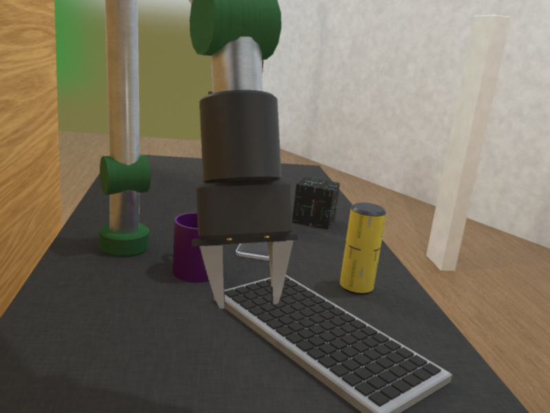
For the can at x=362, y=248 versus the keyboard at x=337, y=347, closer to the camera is the keyboard.
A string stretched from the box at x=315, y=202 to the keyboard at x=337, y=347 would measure 46.5 cm.
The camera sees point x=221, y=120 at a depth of 46.1 cm.
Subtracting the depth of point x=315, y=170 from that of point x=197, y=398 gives -99.4 cm.
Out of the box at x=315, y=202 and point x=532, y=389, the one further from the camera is point x=532, y=389.
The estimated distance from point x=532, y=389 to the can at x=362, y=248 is 142.3 cm.
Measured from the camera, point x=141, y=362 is 59.9 cm away.
